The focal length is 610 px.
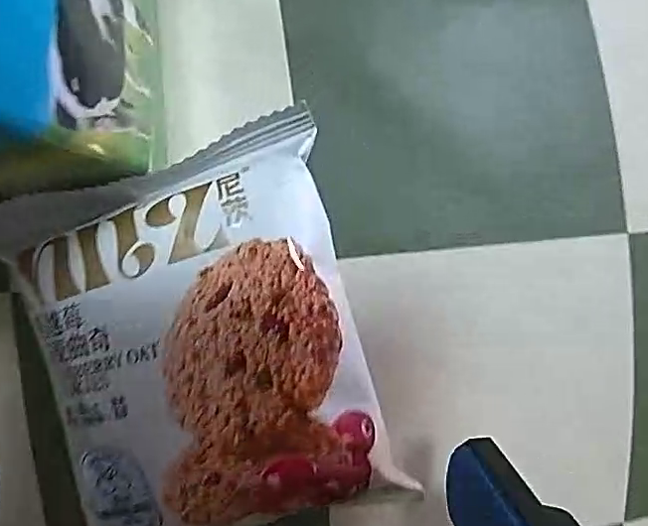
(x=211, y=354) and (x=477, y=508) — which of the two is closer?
(x=477, y=508)

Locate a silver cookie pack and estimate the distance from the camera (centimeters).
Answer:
(214, 356), 12.5 centimeters

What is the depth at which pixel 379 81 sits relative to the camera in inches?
5.00

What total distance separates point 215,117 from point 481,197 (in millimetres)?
59

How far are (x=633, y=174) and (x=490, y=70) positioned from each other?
0.039m

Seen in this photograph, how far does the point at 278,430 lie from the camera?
12.5 centimetres

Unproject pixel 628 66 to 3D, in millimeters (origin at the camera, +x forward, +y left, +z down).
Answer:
(123, -71, -44)

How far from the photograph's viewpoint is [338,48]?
12.7 cm

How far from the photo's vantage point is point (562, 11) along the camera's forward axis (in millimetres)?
124

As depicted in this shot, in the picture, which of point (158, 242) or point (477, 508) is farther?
point (158, 242)

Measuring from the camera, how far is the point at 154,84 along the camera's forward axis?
12.3 cm

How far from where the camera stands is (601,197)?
0.408ft

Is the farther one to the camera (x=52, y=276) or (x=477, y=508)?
(x=52, y=276)

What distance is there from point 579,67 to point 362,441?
9.4 centimetres

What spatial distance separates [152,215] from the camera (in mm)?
127

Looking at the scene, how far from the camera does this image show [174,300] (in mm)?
126

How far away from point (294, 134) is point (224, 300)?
1.49 inches

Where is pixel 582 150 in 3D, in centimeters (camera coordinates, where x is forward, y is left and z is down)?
(12.4, -5.7, -2.4)
